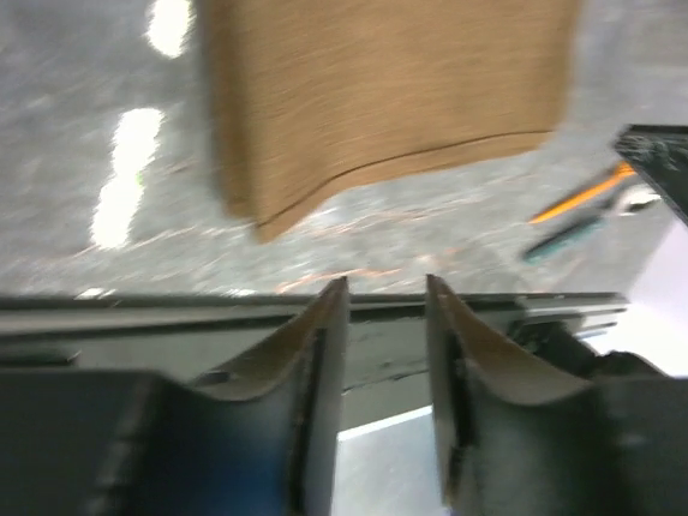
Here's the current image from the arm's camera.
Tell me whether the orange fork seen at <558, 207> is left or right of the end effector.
right

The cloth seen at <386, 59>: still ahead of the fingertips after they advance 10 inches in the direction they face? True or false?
false

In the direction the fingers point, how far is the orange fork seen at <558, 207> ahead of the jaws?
8.4 inches

